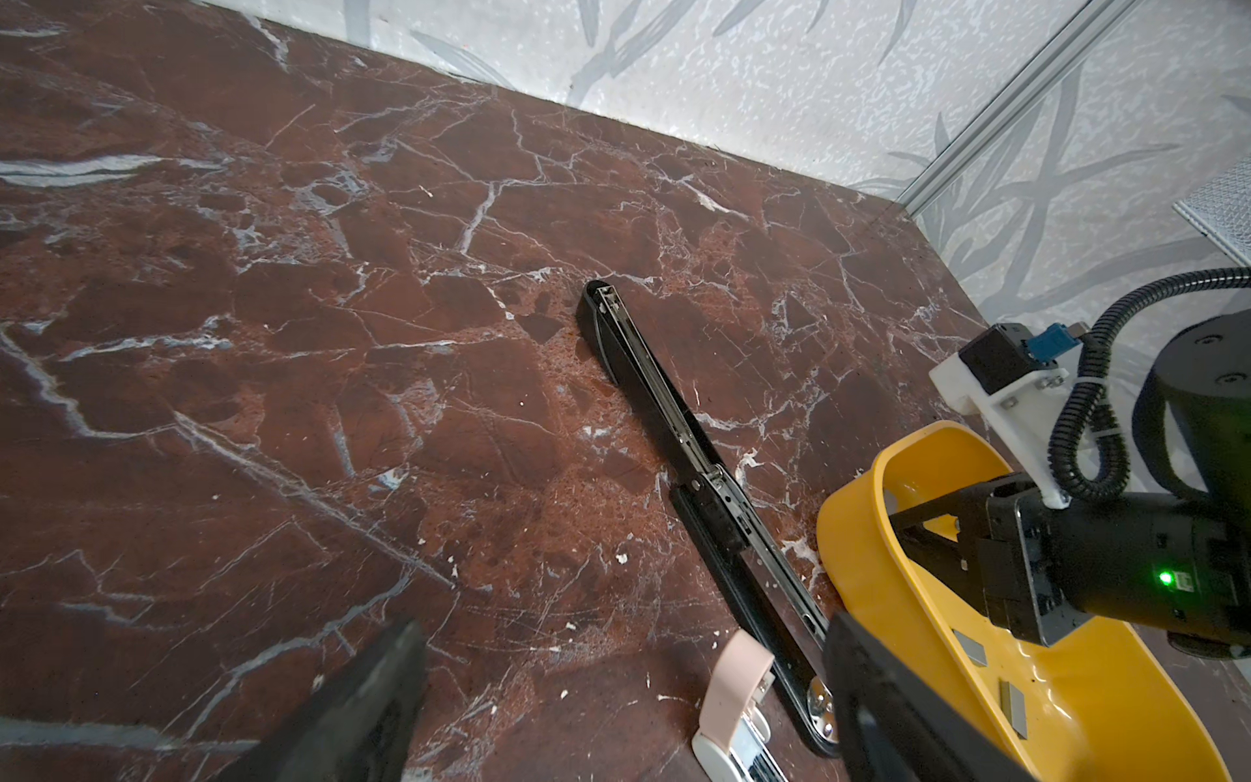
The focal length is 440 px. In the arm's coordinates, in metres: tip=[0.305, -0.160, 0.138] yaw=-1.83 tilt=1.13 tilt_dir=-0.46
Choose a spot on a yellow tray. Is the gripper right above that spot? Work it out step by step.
Yellow tray: pixel (1114, 723)
Going straight down, the gripper lands at: (506, 686)
Gap right in the image ~ 0.386 m
Gap up in the image ~ -0.018 m
Image right, in the arm's axes = (cos(yaw), sin(yaw)) = (cos(-1.83), sin(-1.83)) = (-0.256, -0.967)
Image up, in the arm's axes = (-sin(yaw), cos(yaw)) = (0.967, -0.256)
Move = gap right * image right + gap up * image up = 0.386 * (-0.256, -0.967) + (-0.018) * (0.967, -0.256) = (-0.116, -0.369) m
New position = tip + move = (0.305, -0.160) + (-0.116, -0.369) = (0.189, -0.529) m
Distance to move = sqrt((-0.116)**2 + (-0.369)**2) = 0.387 m
Lined up (within 0.02 m)? 0.387 >= 0.02, so no
